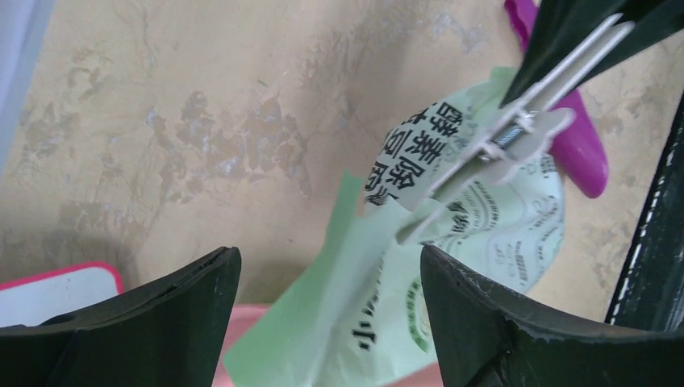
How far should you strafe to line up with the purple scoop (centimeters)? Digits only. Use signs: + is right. 23.0
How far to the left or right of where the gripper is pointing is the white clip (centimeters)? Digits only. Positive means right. 8.5
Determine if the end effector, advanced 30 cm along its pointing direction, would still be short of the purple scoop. No
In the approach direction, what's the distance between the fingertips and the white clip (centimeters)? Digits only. 4.4
